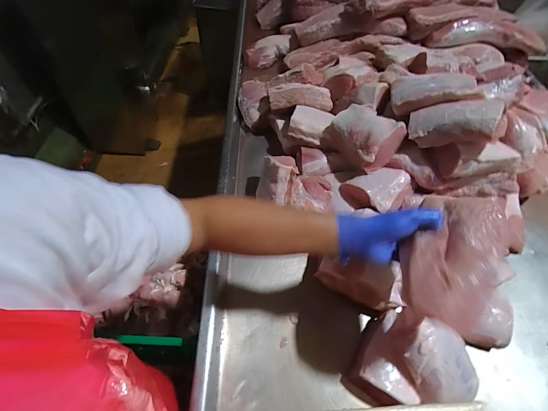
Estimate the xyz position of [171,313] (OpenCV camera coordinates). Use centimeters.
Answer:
(-25.7, 27.0, 69.9)

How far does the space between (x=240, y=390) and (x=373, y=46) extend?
3.500 ft

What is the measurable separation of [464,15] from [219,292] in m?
1.133

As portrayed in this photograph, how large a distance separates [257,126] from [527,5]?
208.8 centimetres

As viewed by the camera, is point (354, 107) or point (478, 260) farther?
point (354, 107)

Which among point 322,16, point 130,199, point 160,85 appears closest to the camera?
point 130,199

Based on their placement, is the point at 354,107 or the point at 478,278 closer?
the point at 478,278

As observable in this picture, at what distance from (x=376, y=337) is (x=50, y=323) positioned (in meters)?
0.489

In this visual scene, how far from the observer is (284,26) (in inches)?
39.97

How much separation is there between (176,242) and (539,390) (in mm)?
693

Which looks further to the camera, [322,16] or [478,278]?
[322,16]

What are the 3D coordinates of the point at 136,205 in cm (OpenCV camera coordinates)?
(-13.7, 0.0, 27.9)

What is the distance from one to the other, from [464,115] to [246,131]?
54.8 cm

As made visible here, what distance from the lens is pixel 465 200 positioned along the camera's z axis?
382mm

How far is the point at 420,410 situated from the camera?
0.348 metres

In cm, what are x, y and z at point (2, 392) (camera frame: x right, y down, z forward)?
(-15.0, 10.3, 15.4)

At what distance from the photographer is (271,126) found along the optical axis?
0.809 meters

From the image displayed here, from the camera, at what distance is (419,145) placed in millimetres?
602

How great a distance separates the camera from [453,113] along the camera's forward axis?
55.0 cm

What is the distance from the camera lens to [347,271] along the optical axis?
1.724ft

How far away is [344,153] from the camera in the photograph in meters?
0.702

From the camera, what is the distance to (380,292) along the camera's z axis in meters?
0.519

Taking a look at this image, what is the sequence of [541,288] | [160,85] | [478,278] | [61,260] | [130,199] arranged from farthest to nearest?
1. [160,85]
2. [541,288]
3. [478,278]
4. [130,199]
5. [61,260]
